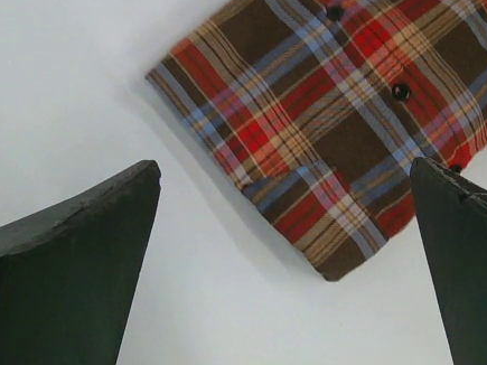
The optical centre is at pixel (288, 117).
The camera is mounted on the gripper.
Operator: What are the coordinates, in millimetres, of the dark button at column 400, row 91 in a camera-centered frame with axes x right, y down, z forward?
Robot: (85, -21, 328)
